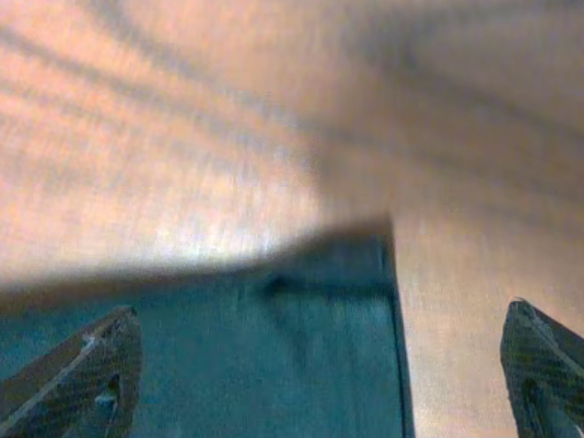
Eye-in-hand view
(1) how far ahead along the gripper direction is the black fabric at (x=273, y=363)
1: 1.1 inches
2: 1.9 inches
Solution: 2
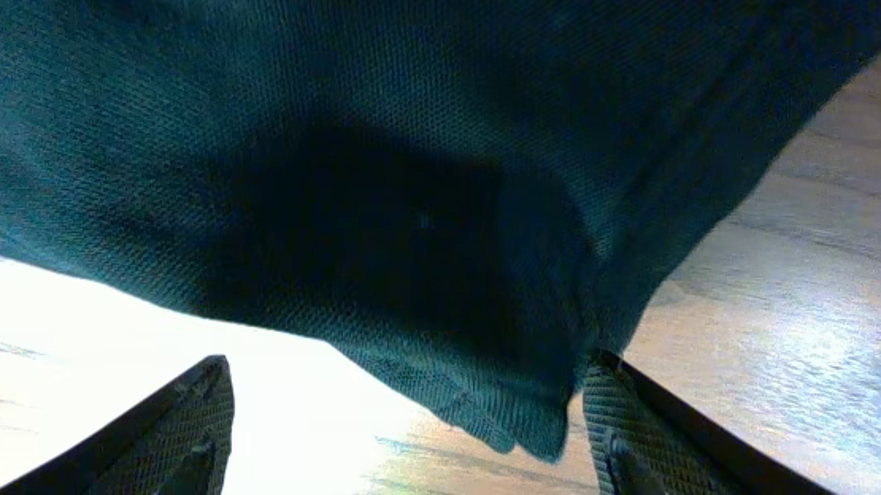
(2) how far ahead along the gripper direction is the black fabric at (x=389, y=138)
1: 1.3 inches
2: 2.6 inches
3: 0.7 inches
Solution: 3
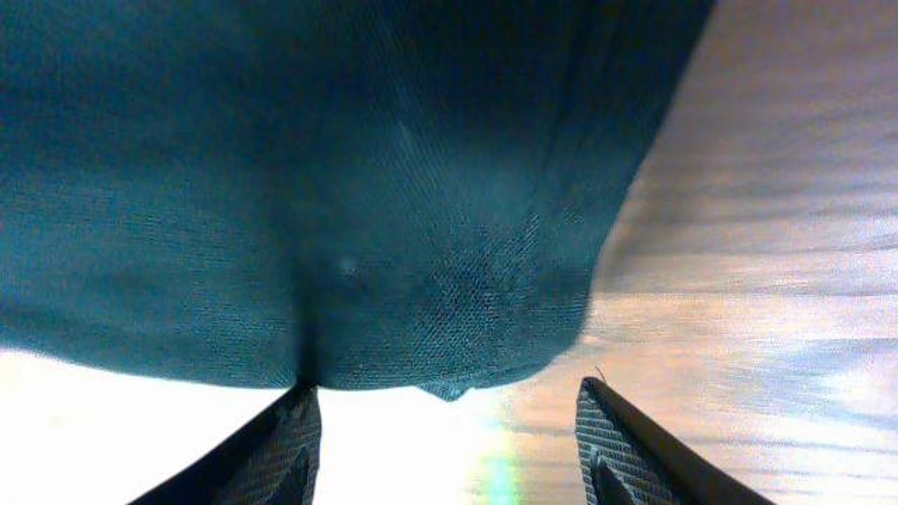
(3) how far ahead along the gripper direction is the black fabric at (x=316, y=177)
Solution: 0.5 inches.
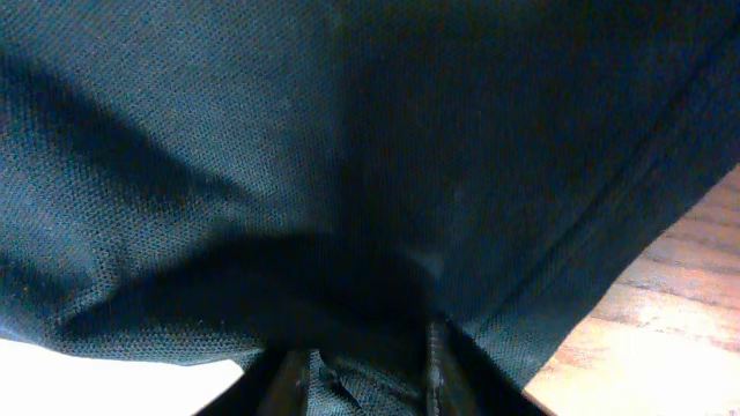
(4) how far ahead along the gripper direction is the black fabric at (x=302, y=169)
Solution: 0.3 inches.
